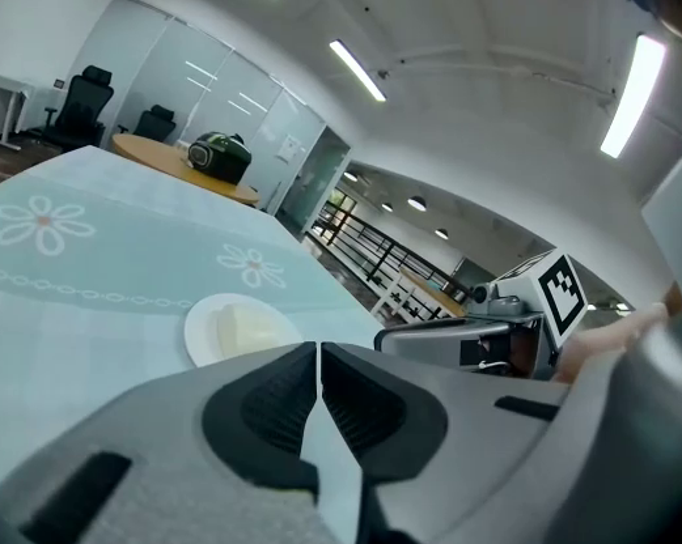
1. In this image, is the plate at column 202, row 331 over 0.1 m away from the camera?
Yes
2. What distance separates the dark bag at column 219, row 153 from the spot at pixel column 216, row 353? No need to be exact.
~1.1 m
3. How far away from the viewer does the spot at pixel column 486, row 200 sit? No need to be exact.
~2.5 m
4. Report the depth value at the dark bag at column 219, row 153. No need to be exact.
~0.8 m
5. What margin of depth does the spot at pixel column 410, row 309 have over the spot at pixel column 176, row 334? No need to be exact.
~3.0 m
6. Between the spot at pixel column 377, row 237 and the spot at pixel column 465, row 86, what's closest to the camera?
The spot at pixel column 465, row 86
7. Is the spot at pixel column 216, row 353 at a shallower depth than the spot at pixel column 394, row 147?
Yes
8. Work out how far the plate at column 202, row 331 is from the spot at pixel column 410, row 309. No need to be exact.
~3.3 m
